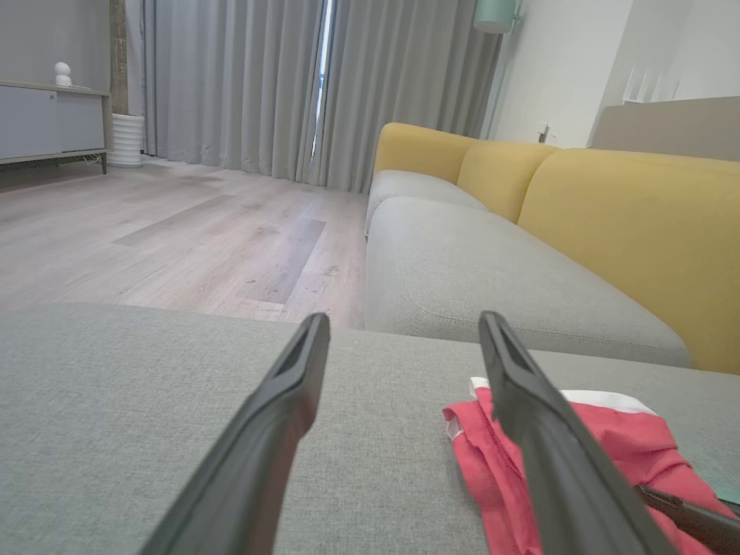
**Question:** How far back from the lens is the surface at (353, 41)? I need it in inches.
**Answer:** Approximately 126.9 in

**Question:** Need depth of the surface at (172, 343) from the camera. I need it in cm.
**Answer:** Approximately 33.9 cm

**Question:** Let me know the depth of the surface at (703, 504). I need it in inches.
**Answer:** Approximately 7.8 in

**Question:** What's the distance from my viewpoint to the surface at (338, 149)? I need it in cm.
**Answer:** Approximately 351.3 cm

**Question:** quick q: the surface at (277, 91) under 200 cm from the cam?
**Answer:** No

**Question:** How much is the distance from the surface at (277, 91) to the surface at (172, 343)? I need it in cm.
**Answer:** Approximately 349.4 cm

